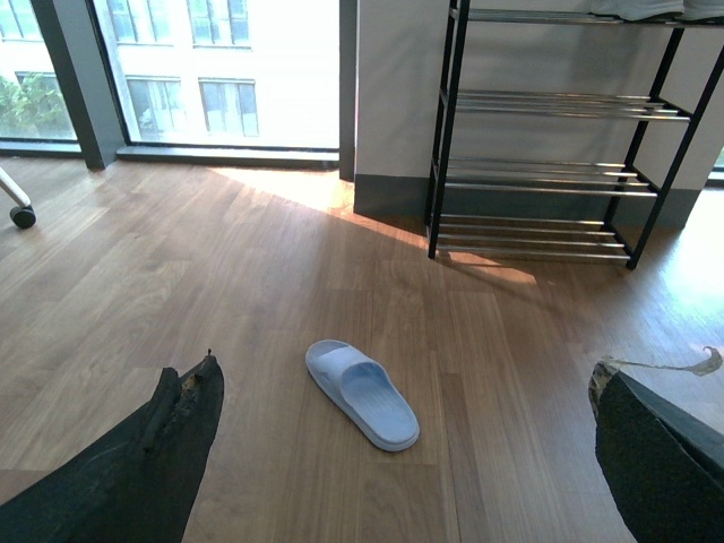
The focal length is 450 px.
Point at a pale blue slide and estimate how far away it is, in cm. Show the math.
Position in the image: (351, 378)
Opposite edges: (344, 411), (385, 372)
Span in pixels = sqrt((385 - 344)^2 + (411 - 372)^2) = 57 px
True span ≈ 9.2 cm
Distance from the camera = focal length * true span / span in pixels = 450 * 9.2 / 57 = 72.6 cm
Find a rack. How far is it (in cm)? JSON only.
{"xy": [594, 238], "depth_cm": 122.4}
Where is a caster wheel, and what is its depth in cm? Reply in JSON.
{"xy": [24, 215], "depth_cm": 121.0}
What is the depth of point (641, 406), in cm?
8.2
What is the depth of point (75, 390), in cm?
72.7
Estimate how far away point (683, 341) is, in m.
0.852
